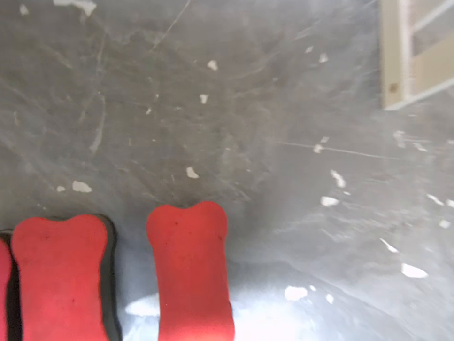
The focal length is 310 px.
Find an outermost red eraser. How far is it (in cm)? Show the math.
Location: (185, 233)
Opposite edges: (158, 284), (226, 277)
Span in pixels = √((226 - 158)² + (284 - 277)²) = 68 px
Physical span ≈ 3.3 cm
Depth = focal length × physical span / span in pixels = 310 × 3.3 / 68 = 15.0 cm
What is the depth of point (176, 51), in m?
0.17
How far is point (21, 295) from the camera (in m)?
0.14
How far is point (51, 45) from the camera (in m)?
0.16
